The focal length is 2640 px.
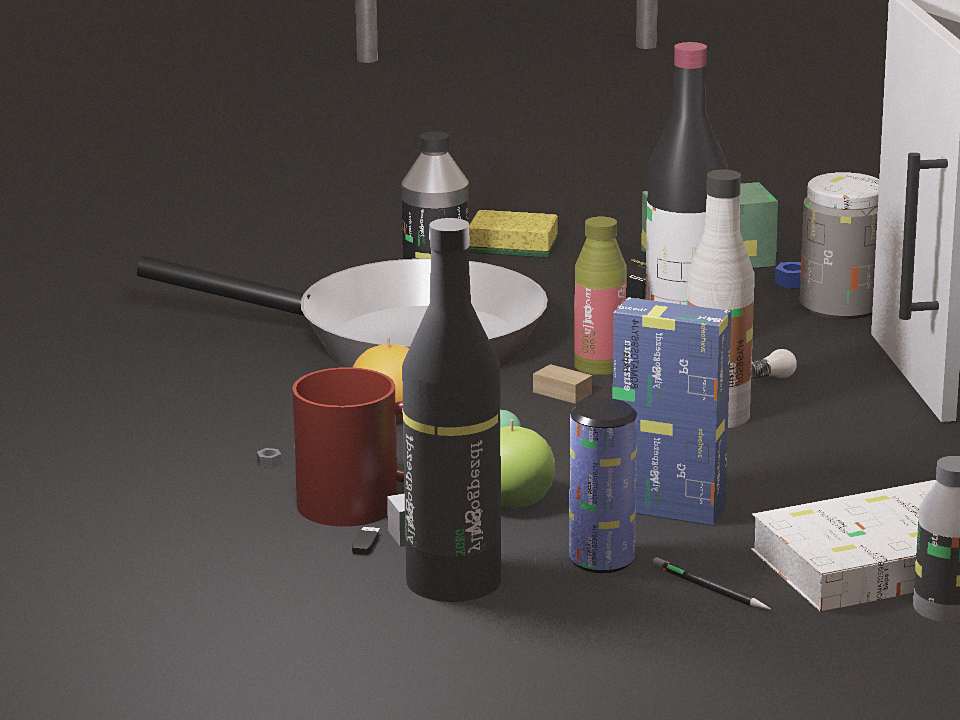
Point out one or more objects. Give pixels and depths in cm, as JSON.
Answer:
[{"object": "pen", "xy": [707, 583], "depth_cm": 209.1}]

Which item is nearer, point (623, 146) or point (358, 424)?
point (358, 424)

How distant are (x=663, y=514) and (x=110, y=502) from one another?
471mm

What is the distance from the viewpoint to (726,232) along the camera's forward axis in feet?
7.647

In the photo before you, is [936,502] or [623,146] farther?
[623,146]

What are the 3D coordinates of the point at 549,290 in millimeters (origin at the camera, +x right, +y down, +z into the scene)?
(71, -71, 2715)

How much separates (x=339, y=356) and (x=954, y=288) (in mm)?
585

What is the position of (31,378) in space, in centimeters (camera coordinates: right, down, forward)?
(-42.6, 1.8, 250.8)

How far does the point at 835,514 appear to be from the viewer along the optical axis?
2144 millimetres

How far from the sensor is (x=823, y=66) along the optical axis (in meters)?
3.477

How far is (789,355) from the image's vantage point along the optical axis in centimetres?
248.2

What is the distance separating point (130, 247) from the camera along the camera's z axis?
112.03 inches

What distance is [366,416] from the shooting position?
217.2 centimetres

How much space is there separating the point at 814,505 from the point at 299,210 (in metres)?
0.969

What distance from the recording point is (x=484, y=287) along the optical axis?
265.3cm

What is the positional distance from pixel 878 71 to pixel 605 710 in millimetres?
1715

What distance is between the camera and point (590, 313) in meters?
2.485

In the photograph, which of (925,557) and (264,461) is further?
(264,461)
